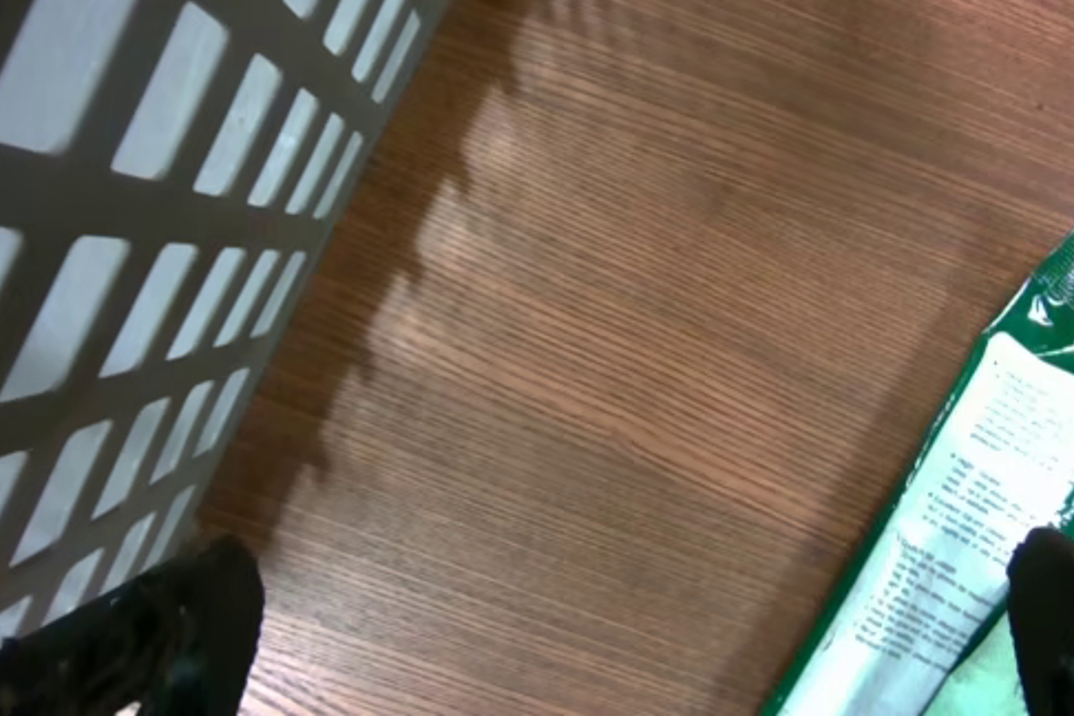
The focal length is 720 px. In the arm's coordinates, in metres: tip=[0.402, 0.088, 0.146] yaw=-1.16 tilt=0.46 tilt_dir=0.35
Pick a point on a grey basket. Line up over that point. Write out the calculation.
Grey basket: at (171, 60)
Going straight down, the gripper lands at: (621, 418)
Gap right in the image ≈ -0.066 m
Gap up in the image ≈ 0.070 m
Image right, in the arm's axes = (cos(yaw), sin(yaw)) = (cos(-1.16), sin(-1.16)) = (0.399, -0.917)
Image up, in the arm's axes = (-sin(yaw), cos(yaw)) = (0.917, 0.399)
Move = gap right × image right + gap up × image up = -0.066 × (0.399, -0.917) + 0.070 × (0.917, 0.399) = (0.038, 0.088) m
Target = tip + move = (0.402, 0.088) + (0.038, 0.088) = (0.440, 0.176) m
Length of the move = √(0.038² + 0.088²) = 0.096 m
Lined up before the move (within 0.02 m)? 0.096 ≥ 0.02, so no
